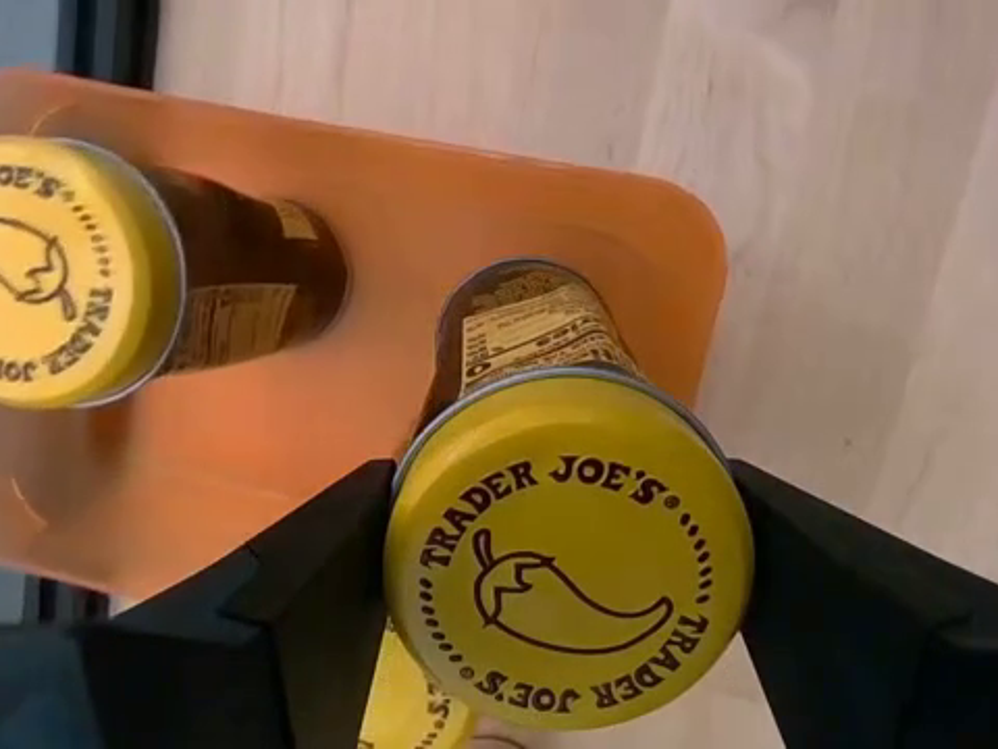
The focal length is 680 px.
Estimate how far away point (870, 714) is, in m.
0.066
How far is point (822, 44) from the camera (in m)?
0.190
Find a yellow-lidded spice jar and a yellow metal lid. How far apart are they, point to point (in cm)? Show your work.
Yellow-lidded spice jar: pixel (100, 273), depth ≈ 11.2 cm
Yellow metal lid: pixel (36, 240), depth ≈ 11.1 cm
Difference across the image ≈ 1.1 cm
Depth difference = 11.2 - 11.1 = 0.1 cm
Total distance = √(difference across the image² + depth difference²) = √(1.1² + 0.1²) = 1.1 cm
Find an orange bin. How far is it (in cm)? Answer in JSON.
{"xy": [109, 496], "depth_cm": 21.7}
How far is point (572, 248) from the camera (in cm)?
20.8
